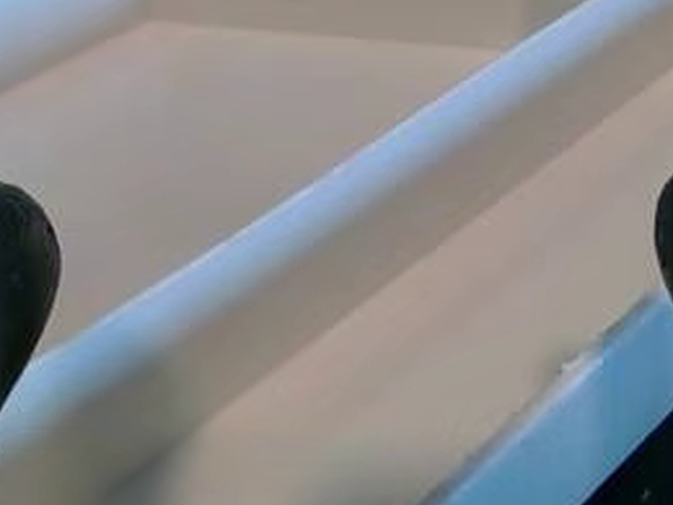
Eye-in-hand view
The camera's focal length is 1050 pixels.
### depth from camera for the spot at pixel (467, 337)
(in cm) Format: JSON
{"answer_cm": 17.3}

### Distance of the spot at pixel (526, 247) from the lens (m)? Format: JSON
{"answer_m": 0.185}

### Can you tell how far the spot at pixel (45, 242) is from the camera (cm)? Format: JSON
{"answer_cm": 10.4}

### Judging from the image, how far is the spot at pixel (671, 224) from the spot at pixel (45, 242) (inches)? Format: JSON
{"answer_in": 2.4}

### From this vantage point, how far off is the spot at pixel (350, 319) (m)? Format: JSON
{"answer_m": 0.178}

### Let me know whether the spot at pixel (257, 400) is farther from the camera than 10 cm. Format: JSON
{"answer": true}

